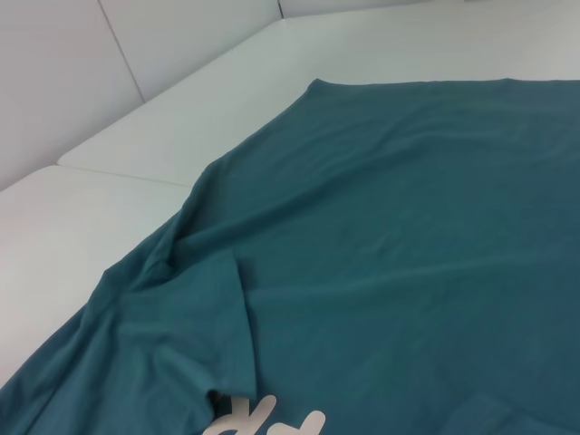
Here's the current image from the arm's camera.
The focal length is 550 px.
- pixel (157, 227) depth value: 22.7 inches.
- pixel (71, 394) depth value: 15.3 inches.
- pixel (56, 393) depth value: 15.5 inches.
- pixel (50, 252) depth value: 23.5 inches.
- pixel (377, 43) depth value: 33.9 inches.
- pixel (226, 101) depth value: 33.4 inches.
